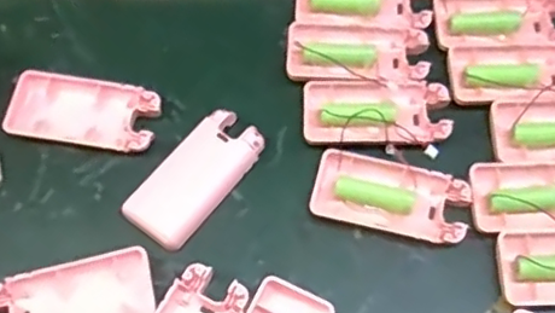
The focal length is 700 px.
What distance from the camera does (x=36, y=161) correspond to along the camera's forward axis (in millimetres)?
464

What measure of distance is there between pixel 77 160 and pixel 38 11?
5.00 inches

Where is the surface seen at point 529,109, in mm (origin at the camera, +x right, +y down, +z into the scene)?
(166, -31, 455)

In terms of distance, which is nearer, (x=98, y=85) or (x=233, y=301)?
(x=233, y=301)

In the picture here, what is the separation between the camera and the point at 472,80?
0.472 metres

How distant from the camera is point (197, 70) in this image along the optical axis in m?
0.501

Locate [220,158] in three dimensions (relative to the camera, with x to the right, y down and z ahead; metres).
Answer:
(-0.036, 0.002, 0.447)

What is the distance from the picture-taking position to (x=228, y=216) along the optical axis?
0.443 meters

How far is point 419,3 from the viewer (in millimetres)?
507

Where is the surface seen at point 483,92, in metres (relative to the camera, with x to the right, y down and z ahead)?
(0.138, -0.043, 0.465)

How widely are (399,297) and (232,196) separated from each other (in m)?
0.122

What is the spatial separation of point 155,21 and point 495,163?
0.260m

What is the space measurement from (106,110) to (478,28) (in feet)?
0.858

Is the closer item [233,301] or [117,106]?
[233,301]

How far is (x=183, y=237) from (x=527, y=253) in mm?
208

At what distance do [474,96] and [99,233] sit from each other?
25.8cm

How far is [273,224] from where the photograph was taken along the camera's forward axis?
1.443ft

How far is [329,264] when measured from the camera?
1.405 ft

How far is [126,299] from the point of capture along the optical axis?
413mm

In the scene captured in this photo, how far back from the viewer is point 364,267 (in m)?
0.425

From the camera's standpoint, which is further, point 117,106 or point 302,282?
point 117,106
